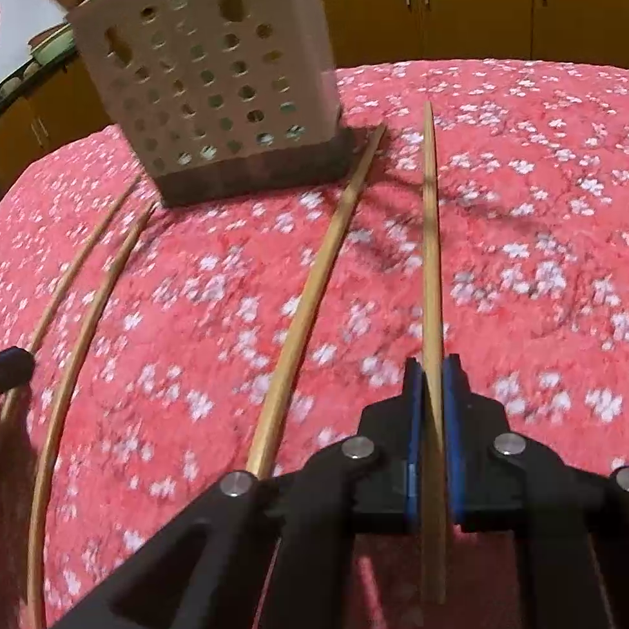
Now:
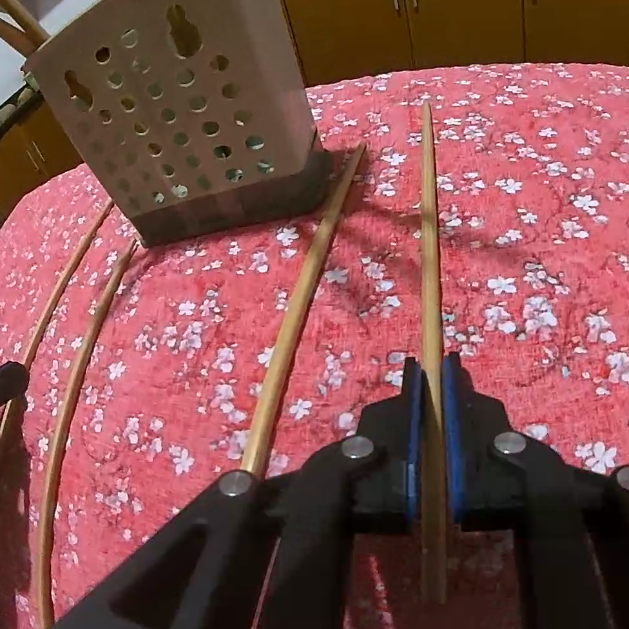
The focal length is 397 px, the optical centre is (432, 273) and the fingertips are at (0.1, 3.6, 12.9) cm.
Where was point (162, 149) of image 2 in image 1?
[195, 110]
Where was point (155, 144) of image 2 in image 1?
[189, 105]
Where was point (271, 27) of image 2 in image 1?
[312, 5]
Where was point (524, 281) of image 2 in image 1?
[537, 248]
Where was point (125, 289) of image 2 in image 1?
[143, 246]
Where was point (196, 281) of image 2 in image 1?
[220, 238]
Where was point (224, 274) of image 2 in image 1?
[249, 232]
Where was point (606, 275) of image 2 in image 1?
[610, 247]
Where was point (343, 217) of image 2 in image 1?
[367, 186]
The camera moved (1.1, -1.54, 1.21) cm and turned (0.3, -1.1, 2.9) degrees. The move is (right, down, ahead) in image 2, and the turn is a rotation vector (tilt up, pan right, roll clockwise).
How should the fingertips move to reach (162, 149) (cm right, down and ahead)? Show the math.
Match in image 1: (195, 110)
Lens distortion: too large to triangulate
Estimated depth ~ 15.4 cm
Right of the camera ~ -13.2 cm
Down from the camera ~ -6.1 cm
From the fingertips = (right, down, depth) - fingertips = (-13.2, -6.1, 15.4) - (0.1, 3.6, 12.9) = (-13.3, -9.7, 2.5) cm
Would closing now pinch that exact spot? no
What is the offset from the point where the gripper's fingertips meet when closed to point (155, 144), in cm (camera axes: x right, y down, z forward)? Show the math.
Match in image 1: (189, 105)
Lens distortion: too large to triangulate
Estimated depth ~ 15.3 cm
Right of the camera ~ -13.6 cm
Down from the camera ~ -6.4 cm
From the fingertips = (right, down, depth) - fingertips = (-13.6, -6.4, 15.3) - (0.1, 3.6, 12.9) = (-13.7, -10.0, 2.4) cm
Would closing now pinch that exact spot? no
